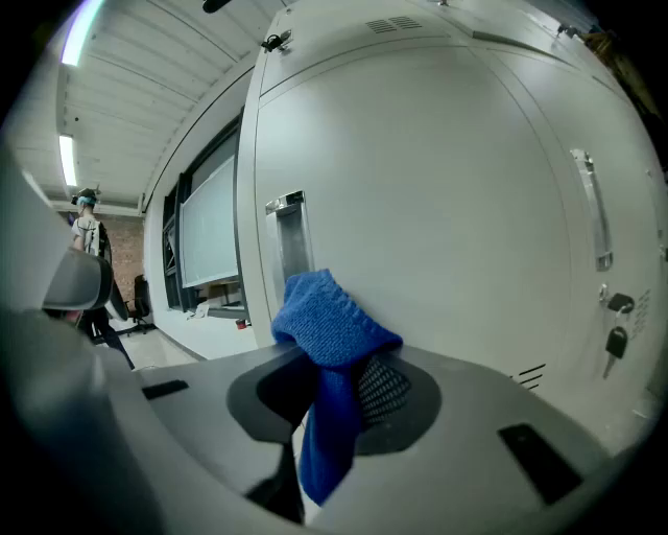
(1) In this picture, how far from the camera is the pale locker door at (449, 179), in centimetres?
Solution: 8.4 cm
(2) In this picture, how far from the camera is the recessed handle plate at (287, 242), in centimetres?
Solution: 12.9 cm
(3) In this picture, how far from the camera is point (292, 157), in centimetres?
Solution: 12.5 cm
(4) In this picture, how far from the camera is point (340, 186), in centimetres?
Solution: 11.1 cm
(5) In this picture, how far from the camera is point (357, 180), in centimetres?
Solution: 10.6 cm
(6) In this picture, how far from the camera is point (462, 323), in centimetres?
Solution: 8.5 cm
